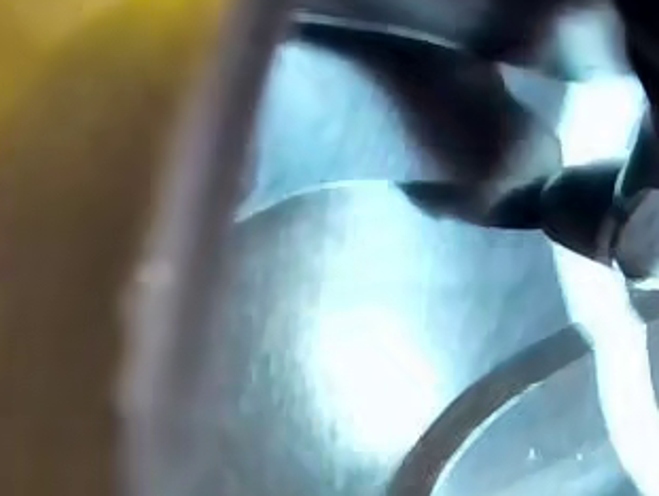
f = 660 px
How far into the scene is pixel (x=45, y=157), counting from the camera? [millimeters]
Close to 60 mm.
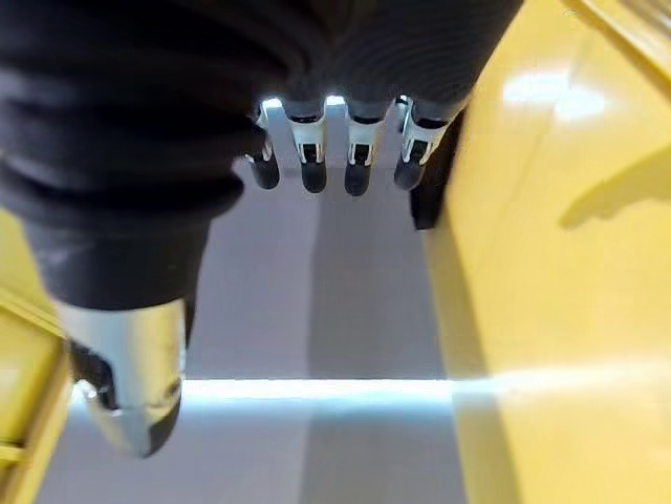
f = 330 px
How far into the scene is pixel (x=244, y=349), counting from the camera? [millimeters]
Close to 754 mm.
